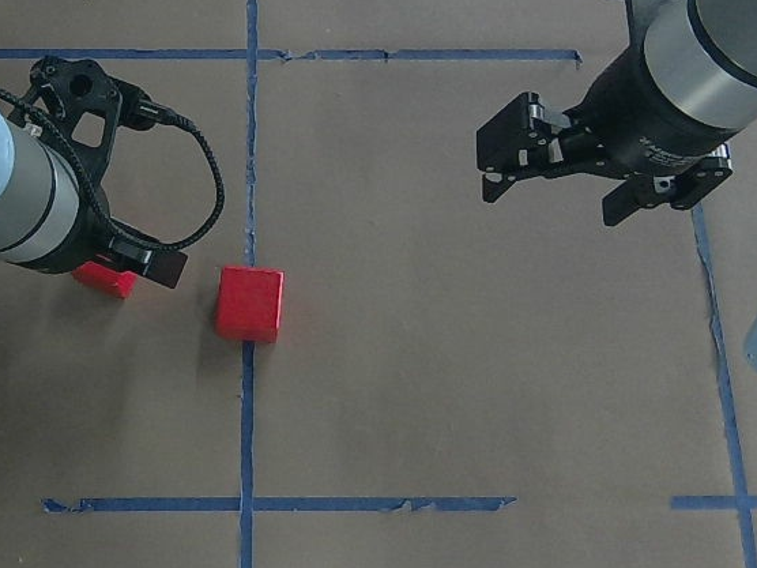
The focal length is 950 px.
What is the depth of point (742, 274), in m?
0.826
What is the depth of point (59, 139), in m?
0.565
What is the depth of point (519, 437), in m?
0.778
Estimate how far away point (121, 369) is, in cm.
79.3
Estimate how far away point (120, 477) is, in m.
0.762
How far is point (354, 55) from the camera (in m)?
0.900
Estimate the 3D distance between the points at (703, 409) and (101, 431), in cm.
49.5
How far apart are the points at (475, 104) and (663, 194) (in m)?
0.274
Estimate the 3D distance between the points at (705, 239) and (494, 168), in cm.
33.6
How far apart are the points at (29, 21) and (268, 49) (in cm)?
23.0
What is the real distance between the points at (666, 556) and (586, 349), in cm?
16.7
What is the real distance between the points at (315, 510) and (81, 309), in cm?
25.4
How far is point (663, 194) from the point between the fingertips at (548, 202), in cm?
7.6
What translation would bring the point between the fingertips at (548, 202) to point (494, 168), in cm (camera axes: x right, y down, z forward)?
-5.2, -2.4, -6.1
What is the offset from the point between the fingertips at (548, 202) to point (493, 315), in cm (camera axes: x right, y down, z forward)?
-0.4, 10.2, 14.6
